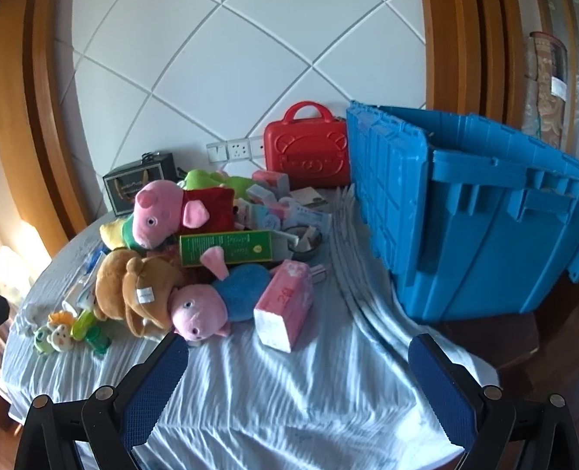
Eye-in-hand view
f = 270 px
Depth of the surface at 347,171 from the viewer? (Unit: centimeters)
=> The depth is 89.6 centimeters.
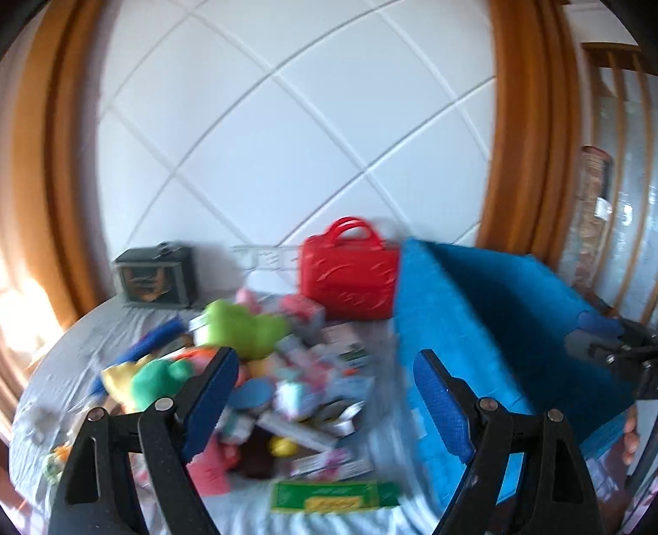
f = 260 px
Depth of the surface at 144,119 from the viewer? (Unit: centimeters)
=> The depth is 60.3 centimeters.
